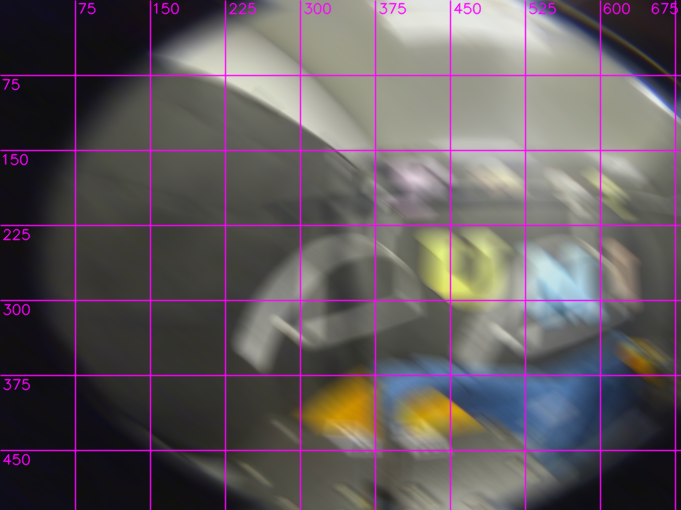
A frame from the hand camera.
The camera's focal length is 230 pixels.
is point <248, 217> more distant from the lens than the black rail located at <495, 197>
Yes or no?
yes
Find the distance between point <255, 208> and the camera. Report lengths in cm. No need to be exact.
89 cm, roughly.
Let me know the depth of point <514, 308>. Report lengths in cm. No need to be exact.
Roughly 59 cm from the viewpoint.
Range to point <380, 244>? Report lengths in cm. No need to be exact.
Somewhere near 31 cm.
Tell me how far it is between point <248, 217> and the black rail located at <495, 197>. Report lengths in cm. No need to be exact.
I'd say 86 cm.
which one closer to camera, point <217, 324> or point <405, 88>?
Point <217, 324> is closer.
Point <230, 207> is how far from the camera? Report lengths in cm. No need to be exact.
I'd say 80 cm.
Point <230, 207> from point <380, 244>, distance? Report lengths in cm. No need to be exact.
Looks like 72 cm.
